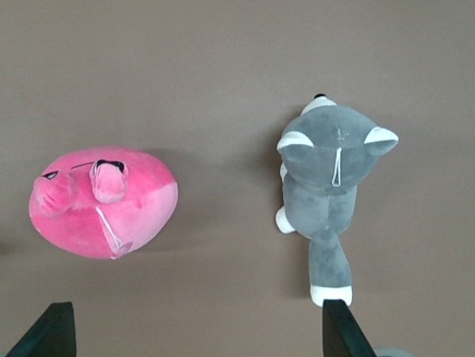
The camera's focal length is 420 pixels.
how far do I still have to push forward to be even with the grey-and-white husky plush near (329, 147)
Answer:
32.5 cm
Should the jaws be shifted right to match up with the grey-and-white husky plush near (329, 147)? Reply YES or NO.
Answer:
YES
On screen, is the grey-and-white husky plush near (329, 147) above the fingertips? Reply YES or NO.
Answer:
YES
